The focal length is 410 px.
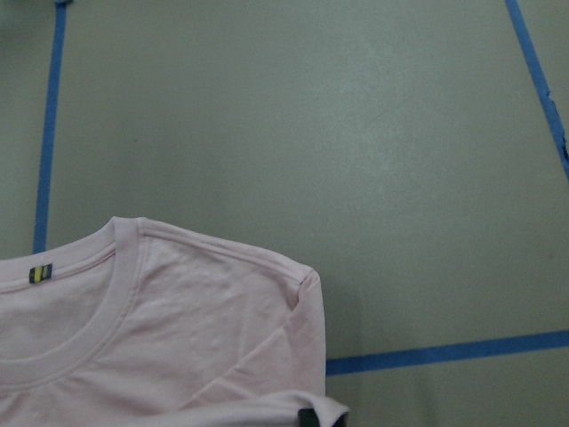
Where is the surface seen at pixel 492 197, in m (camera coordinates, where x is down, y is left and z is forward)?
(-0.010, -0.148, 0.295)

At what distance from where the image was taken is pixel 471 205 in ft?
0.967

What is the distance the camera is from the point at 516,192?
295mm

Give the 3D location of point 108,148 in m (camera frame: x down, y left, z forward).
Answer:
(-0.052, 0.144, 0.332)

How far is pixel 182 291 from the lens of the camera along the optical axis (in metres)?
0.287

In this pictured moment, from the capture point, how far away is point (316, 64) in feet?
1.132

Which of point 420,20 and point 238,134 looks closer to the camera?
point 238,134

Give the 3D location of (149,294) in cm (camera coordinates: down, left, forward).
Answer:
(5.8, 9.5, 28.8)

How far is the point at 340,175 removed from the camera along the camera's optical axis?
31.0cm

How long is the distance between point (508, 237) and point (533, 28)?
0.185 metres

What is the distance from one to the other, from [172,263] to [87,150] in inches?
4.88

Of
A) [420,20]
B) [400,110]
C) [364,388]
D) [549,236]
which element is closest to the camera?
[364,388]

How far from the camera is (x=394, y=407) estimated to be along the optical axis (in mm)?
255

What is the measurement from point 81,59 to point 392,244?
1.018 feet

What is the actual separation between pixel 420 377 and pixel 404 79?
0.225 m

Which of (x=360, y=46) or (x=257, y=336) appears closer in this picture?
(x=257, y=336)

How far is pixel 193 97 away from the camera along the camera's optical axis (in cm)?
34.2

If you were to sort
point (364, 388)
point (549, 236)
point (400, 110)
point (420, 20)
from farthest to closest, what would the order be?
point (420, 20)
point (400, 110)
point (549, 236)
point (364, 388)

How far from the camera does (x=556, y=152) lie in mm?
303

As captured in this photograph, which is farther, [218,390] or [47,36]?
[47,36]

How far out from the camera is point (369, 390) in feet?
0.851

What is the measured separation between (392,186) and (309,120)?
8.4 centimetres

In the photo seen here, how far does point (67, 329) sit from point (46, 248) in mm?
65
